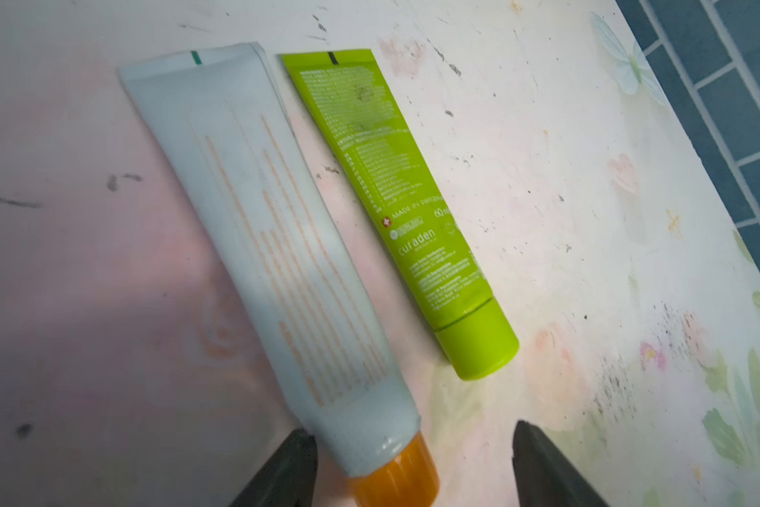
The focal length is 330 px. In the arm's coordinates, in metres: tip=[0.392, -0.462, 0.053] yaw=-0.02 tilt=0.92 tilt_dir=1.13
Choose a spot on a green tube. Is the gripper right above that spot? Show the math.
Green tube: pixel (398, 216)
Going straight down, the gripper lands at: (399, 417)
Gap right in the image ≈ 0.003 m
Gap up in the image ≈ 0.069 m
Image right, in the arm's axes = (cos(yaw), sin(yaw)) = (cos(-0.02), sin(-0.02)) = (1.000, -0.020)
Image up, in the arm's axes = (-sin(yaw), cos(yaw)) = (0.020, 1.000)
Move = gap right × image right + gap up × image up = 0.003 × (1.000, -0.020) + 0.069 × (0.020, 1.000) = (0.004, 0.069) m
Goal = tip + move = (0.392, -0.462) + (0.004, 0.069) = (0.396, -0.393) m
Distance to move = √(0.004² + 0.069²) = 0.069 m
Lined up (within 0.02 m)? 0.069 ≥ 0.02, so no
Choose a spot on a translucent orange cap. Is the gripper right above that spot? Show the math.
Translucent orange cap: pixel (395, 478)
Going straight down, the gripper lands at: (399, 417)
Gap right in the image ≈ -0.002 m
Gap up in the image ≈ -0.015 m
Image right, in the arm's axes = (cos(yaw), sin(yaw)) = (cos(-0.02), sin(-0.02)) = (1.000, -0.020)
Image up, in the arm's axes = (-sin(yaw), cos(yaw)) = (0.020, 1.000)
Move = gap right × image right + gap up × image up = -0.002 × (1.000, -0.020) + (-0.015) × (0.020, 1.000) = (-0.002, -0.015) m
Goal = tip + move = (0.392, -0.462) + (-0.002, -0.015) = (0.390, -0.477) m
Distance to move = √((-0.002)² + (-0.015)²) = 0.015 m
Lined up (within 0.02 m)? 0.015 < 0.02, so yes
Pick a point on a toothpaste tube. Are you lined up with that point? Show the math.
Toothpaste tube: pixel (281, 247)
Going straight down, the gripper lands at: (399, 417)
Gap right in the image ≈ -0.041 m
Gap up in the image ≈ 0.051 m
Image right, in the arm's axes = (cos(yaw), sin(yaw)) = (cos(-0.02), sin(-0.02)) = (1.000, -0.020)
Image up, in the arm's axes = (-sin(yaw), cos(yaw)) = (0.020, 1.000)
Move = gap right × image right + gap up × image up = -0.041 × (1.000, -0.020) + 0.051 × (0.020, 1.000) = (-0.040, 0.052) m
Goal = tip + move = (0.392, -0.462) + (-0.040, 0.052) = (0.352, -0.410) m
Distance to move = √((-0.040)² + 0.052²) = 0.066 m
Lined up (within 0.02 m)? 0.066 ≥ 0.02, so no
